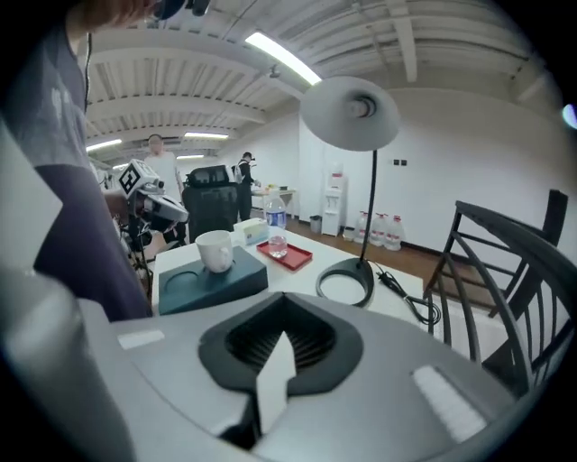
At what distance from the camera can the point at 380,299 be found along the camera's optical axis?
0.876ft

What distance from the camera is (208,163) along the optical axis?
490.7cm

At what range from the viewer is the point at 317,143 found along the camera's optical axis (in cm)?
238.4

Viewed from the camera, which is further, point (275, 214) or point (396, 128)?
point (275, 214)

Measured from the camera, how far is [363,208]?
7.413ft

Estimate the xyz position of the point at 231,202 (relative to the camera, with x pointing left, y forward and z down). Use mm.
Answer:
(445, 1046, -190)

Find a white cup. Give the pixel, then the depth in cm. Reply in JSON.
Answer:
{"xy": [214, 251], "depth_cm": 26.3}

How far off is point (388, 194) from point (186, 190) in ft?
8.888

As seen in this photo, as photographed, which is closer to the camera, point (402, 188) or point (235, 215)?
point (235, 215)

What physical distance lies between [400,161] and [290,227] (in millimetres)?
2439

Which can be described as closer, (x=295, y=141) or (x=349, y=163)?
(x=349, y=163)

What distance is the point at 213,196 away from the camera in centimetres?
100.7

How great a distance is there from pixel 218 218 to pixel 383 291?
1114mm

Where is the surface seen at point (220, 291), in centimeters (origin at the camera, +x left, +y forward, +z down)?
(13.1, 24.1, 13.0)

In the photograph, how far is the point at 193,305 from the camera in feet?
0.666

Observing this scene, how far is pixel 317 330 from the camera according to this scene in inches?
2.67

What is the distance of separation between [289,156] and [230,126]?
8.468 ft

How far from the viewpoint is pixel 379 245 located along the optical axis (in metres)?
2.011

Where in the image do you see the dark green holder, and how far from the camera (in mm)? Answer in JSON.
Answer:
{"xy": [208, 278], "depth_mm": 267}
